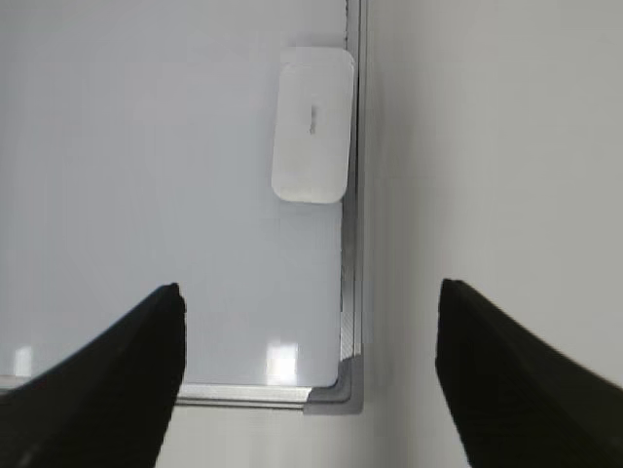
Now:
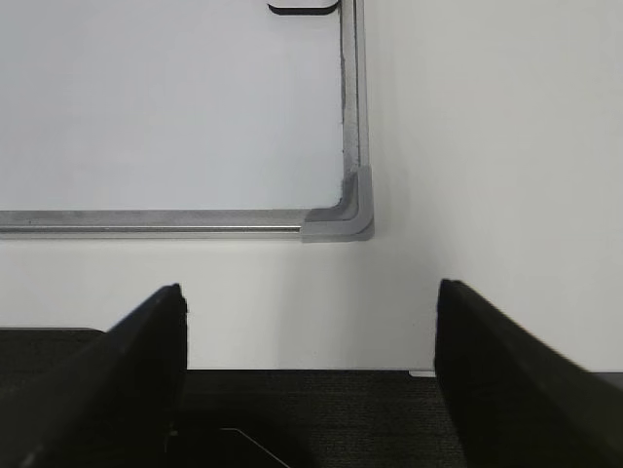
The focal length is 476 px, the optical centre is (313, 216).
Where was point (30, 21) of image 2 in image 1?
[66, 193]
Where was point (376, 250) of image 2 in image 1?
[363, 419]
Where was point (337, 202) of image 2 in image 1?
[333, 382]
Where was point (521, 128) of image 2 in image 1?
hidden
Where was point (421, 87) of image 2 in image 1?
[408, 272]
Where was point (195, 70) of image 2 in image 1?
[216, 251]
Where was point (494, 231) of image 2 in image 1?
hidden
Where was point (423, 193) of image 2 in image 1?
[403, 372]
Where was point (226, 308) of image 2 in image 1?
[247, 463]
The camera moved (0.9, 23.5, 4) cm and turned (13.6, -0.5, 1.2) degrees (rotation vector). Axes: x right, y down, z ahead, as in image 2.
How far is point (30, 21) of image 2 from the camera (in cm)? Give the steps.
Same point in image 1: (66, 193)
Lens distortion: small
Corrected for the turn = (66, 193) rotated by (-13.6, 0.5, -1.2) degrees = (68, 312)
Shift in y = 312 - 21 = 291 px
Pixels from centre = 312 - 216 = 96 px
Depth = (focal length × move down - pixels from centre × move ahead) / shift = (476 × 23.5 - 96 × 4) / 291 = (11186 - 384) / 291 = 10802 / 291 = 37.1 cm
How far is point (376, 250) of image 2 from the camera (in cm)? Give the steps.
Same point in image 1: (363, 419)
Lens distortion: small
Corrected for the turn = (363, 419) rotated by (-13.6, 0.5, -1.2) degrees = (381, 570)
Shift in y = 570 - 250 = 320 px
Pixels from centre = 570 - 216 = 354 px
Depth = (focal length × move down - pixels from centre × move ahead) / shift = (476 × 23.5 - 354 × 4) / 320 = (11186 - 1416) / 320 = 9770 / 320 = 30.5 cm
